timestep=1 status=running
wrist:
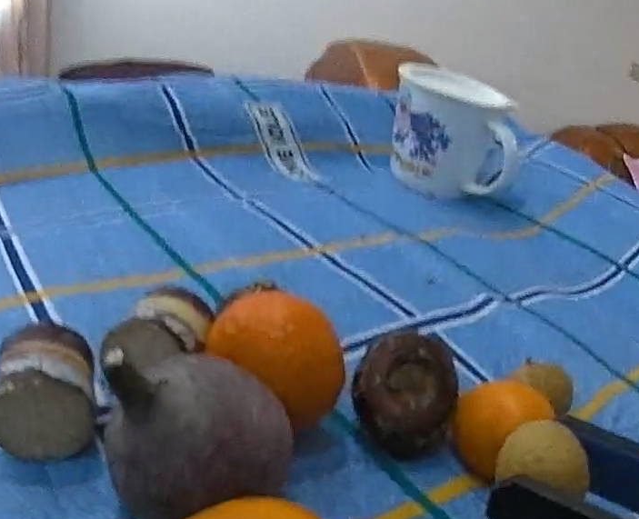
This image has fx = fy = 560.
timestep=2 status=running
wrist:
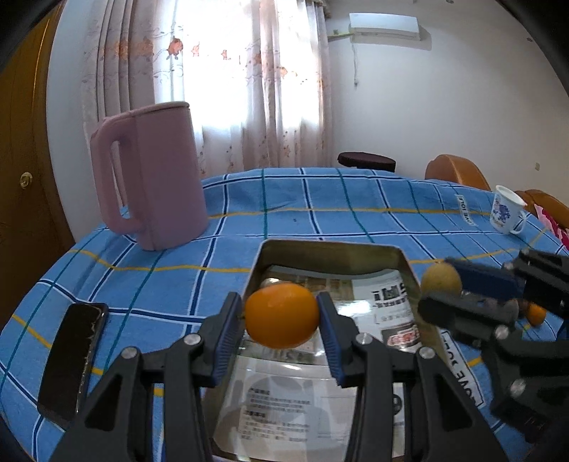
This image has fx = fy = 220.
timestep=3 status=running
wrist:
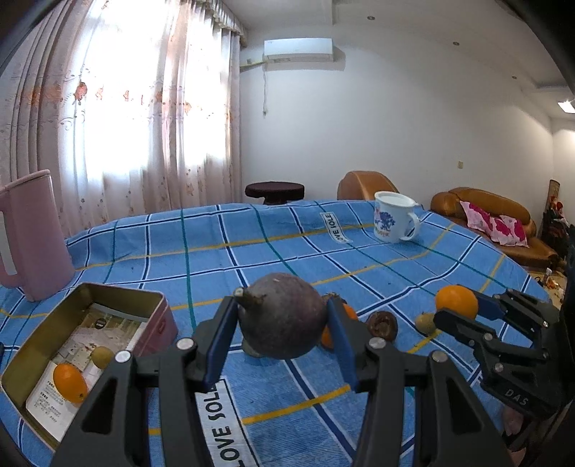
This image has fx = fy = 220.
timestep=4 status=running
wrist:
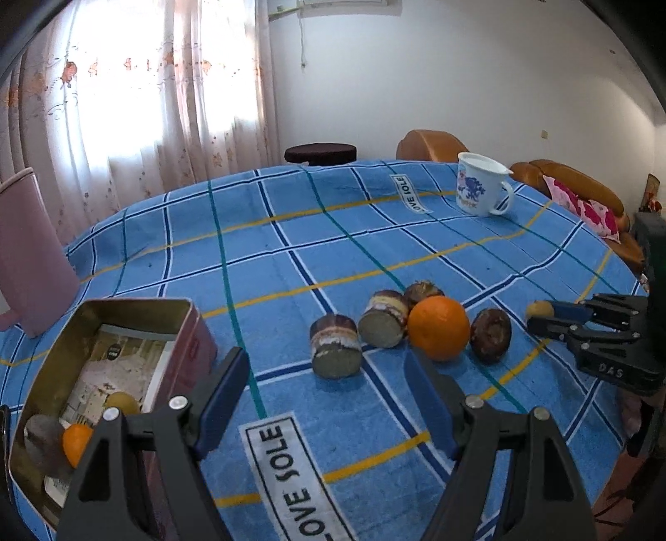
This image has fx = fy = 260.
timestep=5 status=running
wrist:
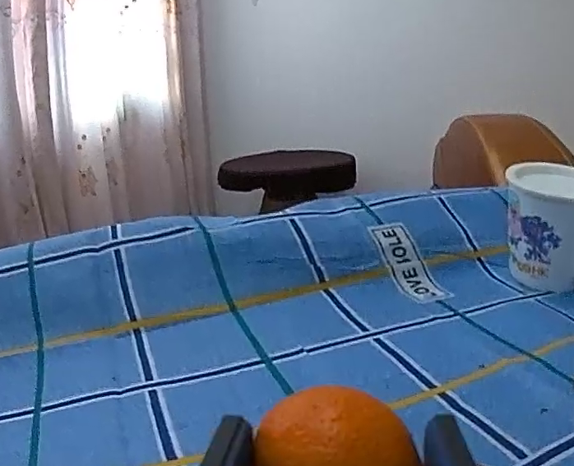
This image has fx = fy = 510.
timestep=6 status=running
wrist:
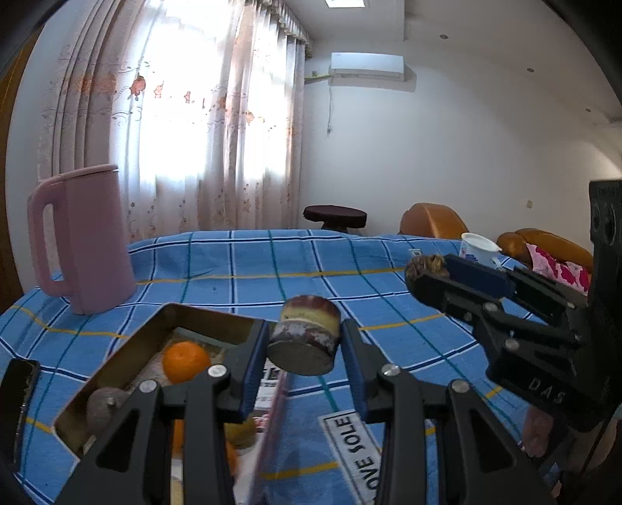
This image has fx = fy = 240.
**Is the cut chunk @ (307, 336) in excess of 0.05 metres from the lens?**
yes

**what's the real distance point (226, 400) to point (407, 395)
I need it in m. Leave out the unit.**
0.059

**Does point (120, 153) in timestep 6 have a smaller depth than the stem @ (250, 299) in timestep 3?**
no

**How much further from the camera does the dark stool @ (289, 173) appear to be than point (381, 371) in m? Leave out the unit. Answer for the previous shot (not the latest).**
1.778

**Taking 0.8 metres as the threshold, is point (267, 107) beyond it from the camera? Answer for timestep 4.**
yes

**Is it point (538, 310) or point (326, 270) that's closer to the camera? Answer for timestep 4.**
point (538, 310)

